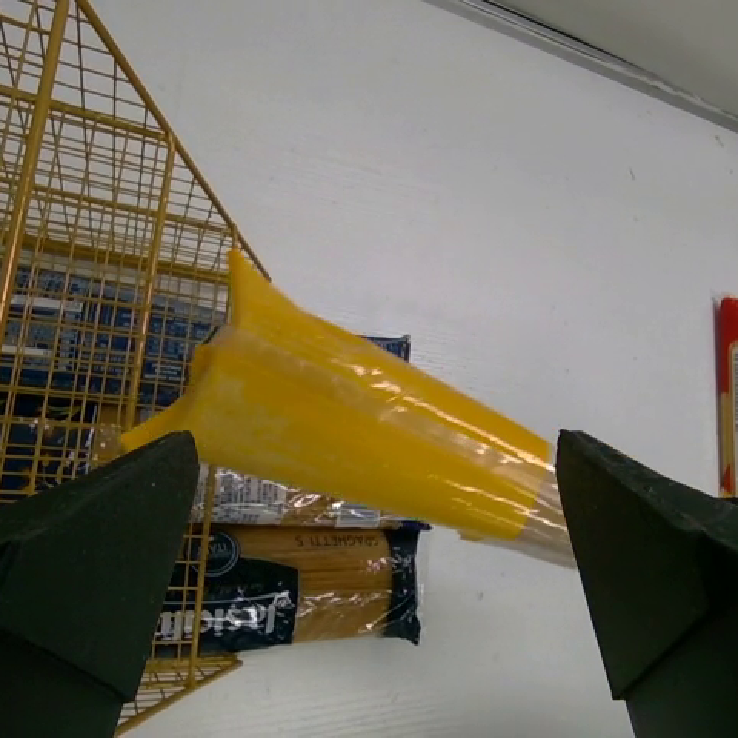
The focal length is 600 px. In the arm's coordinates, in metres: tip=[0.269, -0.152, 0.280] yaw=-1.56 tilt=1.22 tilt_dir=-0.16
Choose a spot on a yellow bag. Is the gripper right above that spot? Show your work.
Yellow bag: at (377, 454)
Where the gripper would land: (218, 510)
Error right in the picture ≈ 0.024 m
Error up in the picture ≈ 0.008 m
Picture right, in the arm's axes = (cos(yaw), sin(yaw)) = (cos(-1.56), sin(-1.56)) = (0.011, -1.000)
Picture up, in the arm's axes = (-sin(yaw), cos(yaw)) = (1.000, 0.011)
Move = error right × picture right + error up × picture up = 0.024 × (0.011, -1.000) + 0.008 × (1.000, 0.011) = (0.008, -0.024) m
Goal = tip + move = (0.269, -0.152) + (0.008, -0.024) = (0.277, -0.176) m
Distance to move = √(0.008² + (-0.024)²) = 0.025 m
Lined up (within 0.02 m)? 0.025 ≥ 0.02, so no
